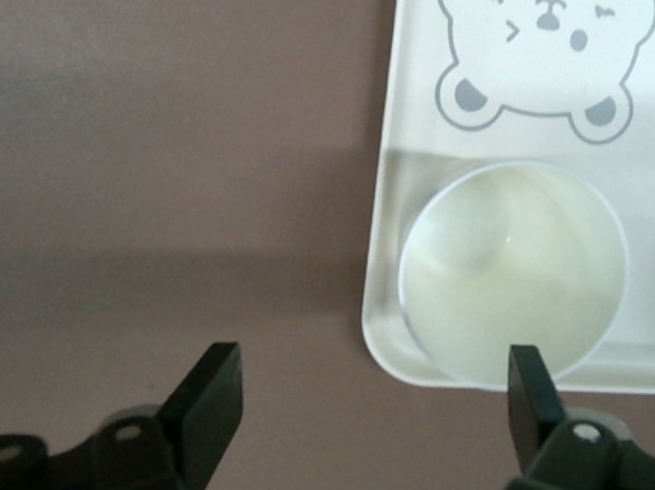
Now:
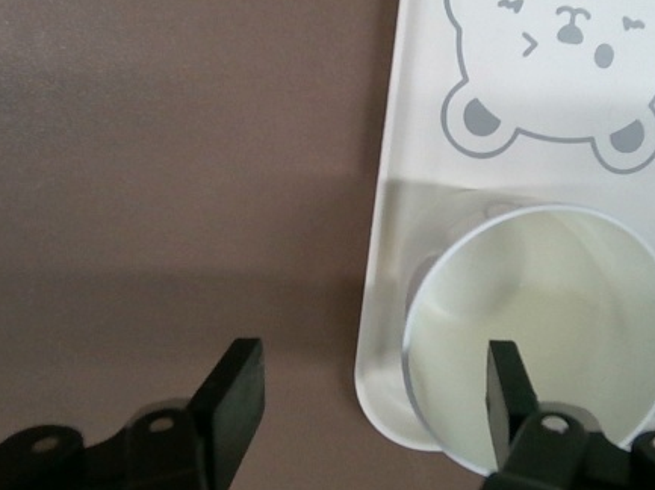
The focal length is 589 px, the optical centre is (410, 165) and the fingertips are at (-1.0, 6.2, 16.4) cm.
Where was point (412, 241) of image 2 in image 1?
[410, 204]
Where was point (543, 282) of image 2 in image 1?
[525, 240]
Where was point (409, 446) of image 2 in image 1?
[410, 381]
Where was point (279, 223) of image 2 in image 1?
[293, 190]
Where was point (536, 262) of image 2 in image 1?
[519, 223]
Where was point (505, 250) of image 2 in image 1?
[492, 211]
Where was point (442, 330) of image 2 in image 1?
[438, 281]
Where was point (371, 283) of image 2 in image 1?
[375, 241]
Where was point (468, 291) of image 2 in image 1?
[460, 247]
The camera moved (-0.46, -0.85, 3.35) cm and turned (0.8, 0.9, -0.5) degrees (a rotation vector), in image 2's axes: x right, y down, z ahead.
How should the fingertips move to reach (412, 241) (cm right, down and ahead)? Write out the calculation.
Match in image 1: (410, 204)
Lens distortion: small
Corrected for the turn = (410, 204) rotated by (-0.8, -0.9, 0.5) degrees = (400, 212)
Shift in y = 212 - 241 = -29 px
Pixels from centre = 212 - 165 = 47 px
Depth = (focal length * move down - pixels from centre * move ahead) / shift = (589 * (-0.85) - 47 * 3.35) / (-29) = (-500.65 - 157.45) / (-29) = -658.1 / (-29) = 22.7 cm
Right of the camera = (x - centre x) * depth / focal length = (412 - 410) * 22.7 / 589 = 0.1 cm
Down from the camera = (y - centre y) * depth / focal length = (241 - 165) * 22.7 / 589 = 2.9 cm
Offset = (right, down, depth) - fingertips = (0.1, 2.9, 22.7) - (-1.0, 6.2, 16.4) = (1.1, -3.3, 6.3) cm
Is that point where the fingertips would close? no
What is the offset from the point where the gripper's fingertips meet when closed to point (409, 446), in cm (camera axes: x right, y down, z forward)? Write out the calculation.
Match in image 1: (410, 381)
Lens distortion: small
Corrected for the turn = (410, 381) rotated by (-0.8, -0.9, 0.5) degrees = (399, 390)
Shift in y = 390 - 446 = -56 px
Pixels from centre = 390 - 165 = 225 px
Depth = (focal length * move down - pixels from centre * move ahead) / shift = (589 * (-0.85) - 225 * 3.35) / (-56) = (-500.65 - 753.75) / (-56) = -1254.4 / (-56) = 22.4 cm
Right of the camera ~ 0.0 cm
Down from the camera ~ 10.9 cm
Offset = (right, down, depth) - fingertips = (0.0, 10.9, 22.4) - (-1.0, 6.2, 16.4) = (1.0, 4.7, 6.0) cm
Is that point where the fingertips would close? no
